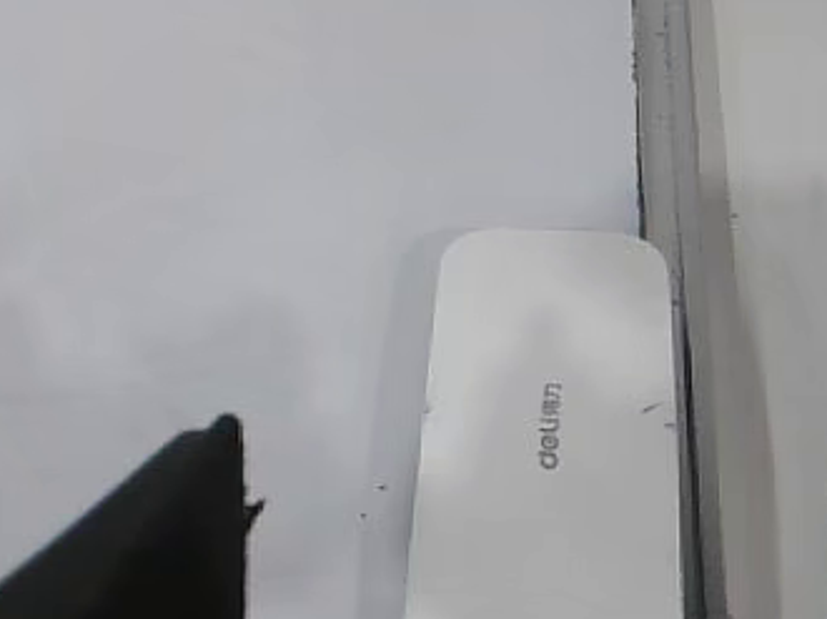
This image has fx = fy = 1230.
The remaining forward travel before the fingers are even with the blackboard @ (43, 191) is 25 centimeters.
The eraser @ (547, 484) lies roughly 17 centimeters from the fingertips.
To bring the tool in line with the blackboard @ (43, 191), nudge it left.
